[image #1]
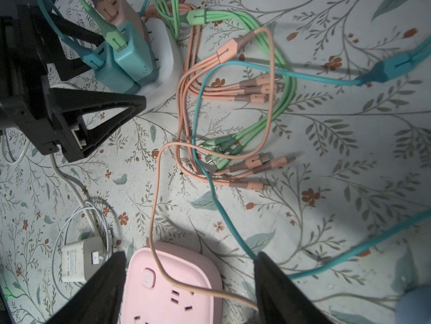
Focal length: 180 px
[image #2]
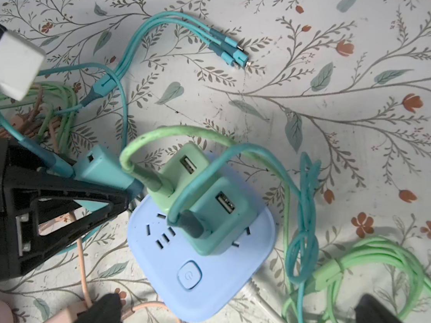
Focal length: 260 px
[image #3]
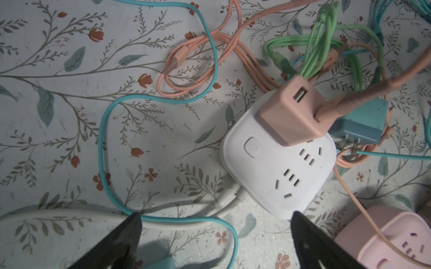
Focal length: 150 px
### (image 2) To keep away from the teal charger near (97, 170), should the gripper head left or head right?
right

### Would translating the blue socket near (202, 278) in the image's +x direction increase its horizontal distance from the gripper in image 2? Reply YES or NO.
NO

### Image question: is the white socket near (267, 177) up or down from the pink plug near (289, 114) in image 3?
down

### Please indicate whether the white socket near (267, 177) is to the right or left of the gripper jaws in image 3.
right

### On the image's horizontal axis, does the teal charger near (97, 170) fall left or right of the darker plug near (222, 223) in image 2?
left

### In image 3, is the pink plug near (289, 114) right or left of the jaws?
right

